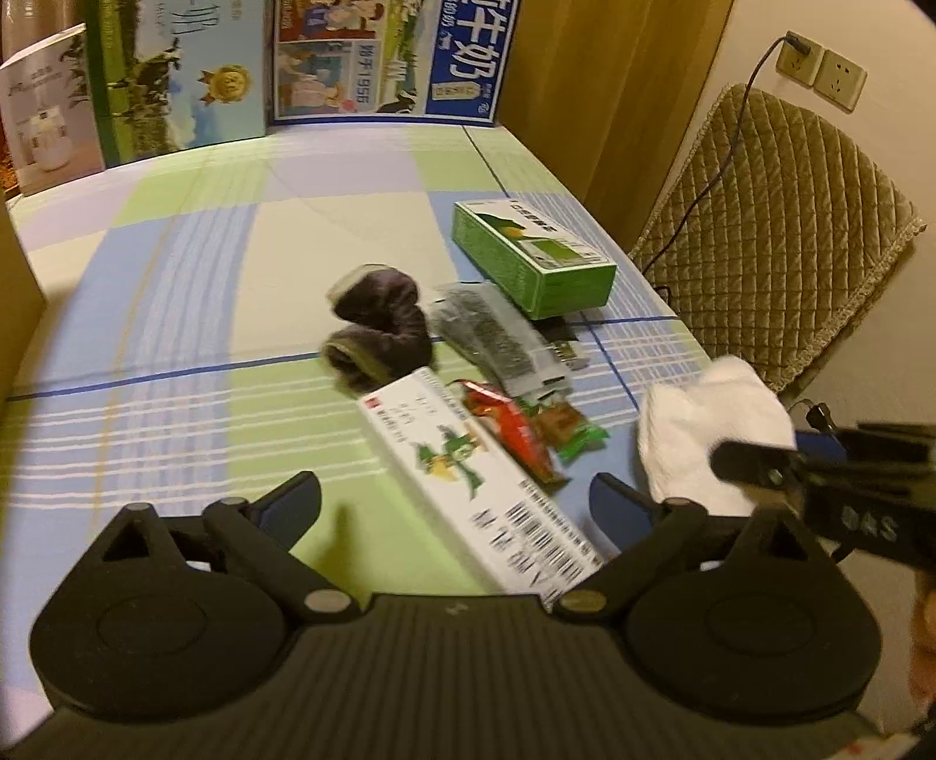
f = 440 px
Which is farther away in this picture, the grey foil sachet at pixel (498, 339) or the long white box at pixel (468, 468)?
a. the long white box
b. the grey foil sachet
b
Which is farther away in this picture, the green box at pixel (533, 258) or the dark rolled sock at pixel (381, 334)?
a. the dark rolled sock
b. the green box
b
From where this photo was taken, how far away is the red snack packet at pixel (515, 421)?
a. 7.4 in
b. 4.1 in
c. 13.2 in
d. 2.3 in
a
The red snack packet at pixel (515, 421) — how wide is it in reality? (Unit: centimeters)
1.6 cm
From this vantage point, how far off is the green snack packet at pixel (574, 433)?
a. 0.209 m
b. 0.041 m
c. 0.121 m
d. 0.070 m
a
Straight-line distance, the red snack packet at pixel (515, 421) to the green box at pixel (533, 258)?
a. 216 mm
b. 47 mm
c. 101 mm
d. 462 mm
c
